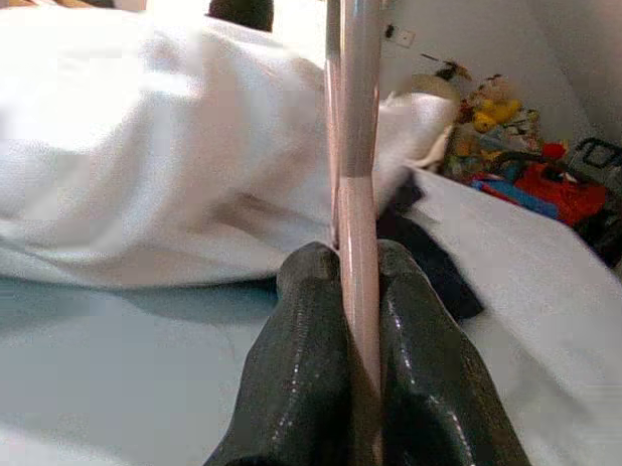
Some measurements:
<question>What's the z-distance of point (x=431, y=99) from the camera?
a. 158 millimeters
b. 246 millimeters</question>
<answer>b</answer>
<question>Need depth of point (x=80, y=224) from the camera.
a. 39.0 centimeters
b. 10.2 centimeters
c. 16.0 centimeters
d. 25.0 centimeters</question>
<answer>c</answer>
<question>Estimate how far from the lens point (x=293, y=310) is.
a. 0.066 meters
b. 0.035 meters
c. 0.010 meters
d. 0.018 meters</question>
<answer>a</answer>
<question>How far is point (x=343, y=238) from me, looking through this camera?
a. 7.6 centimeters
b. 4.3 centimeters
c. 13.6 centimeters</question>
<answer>a</answer>
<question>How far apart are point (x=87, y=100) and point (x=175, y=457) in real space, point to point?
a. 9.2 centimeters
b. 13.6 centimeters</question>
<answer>b</answer>
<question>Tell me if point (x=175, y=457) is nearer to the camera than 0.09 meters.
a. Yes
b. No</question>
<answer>b</answer>
